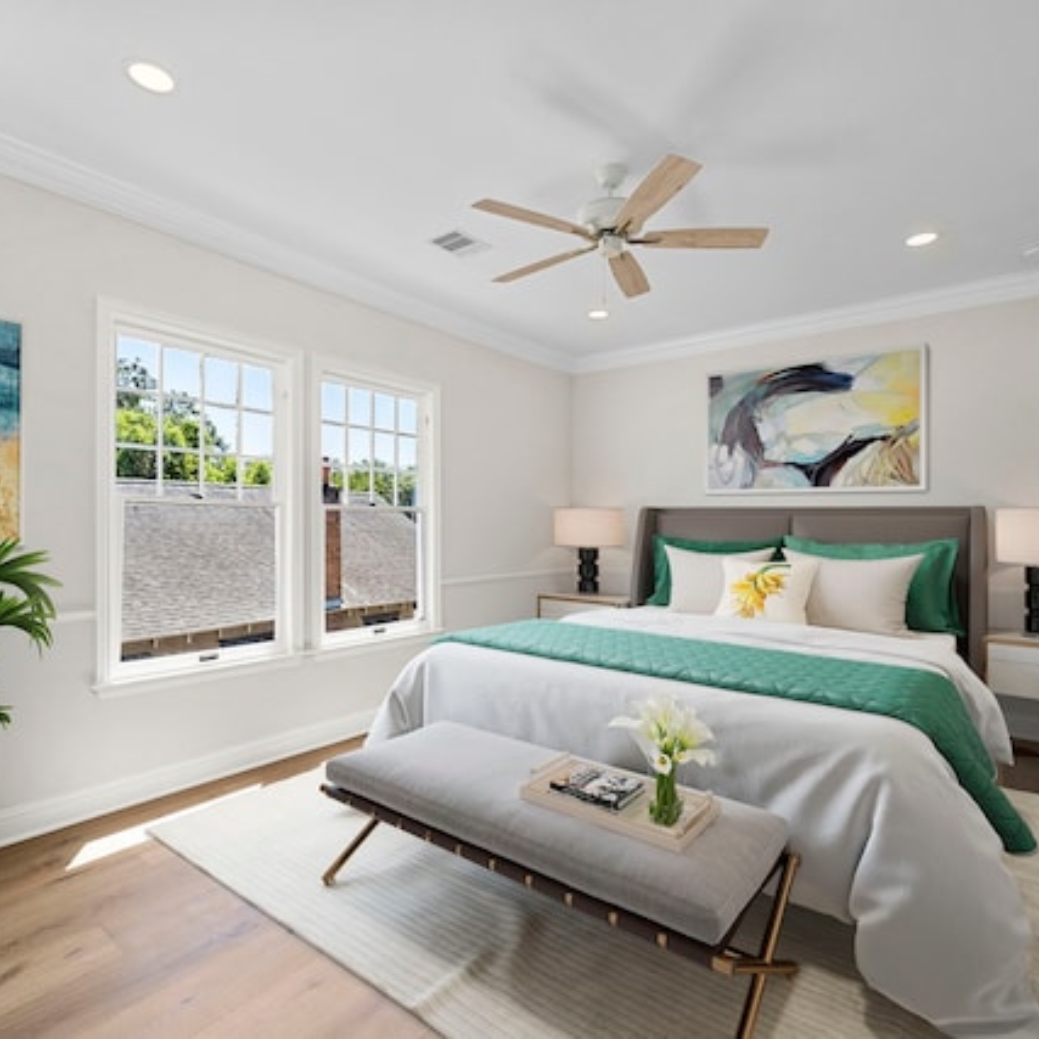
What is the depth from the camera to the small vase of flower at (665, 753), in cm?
169.3
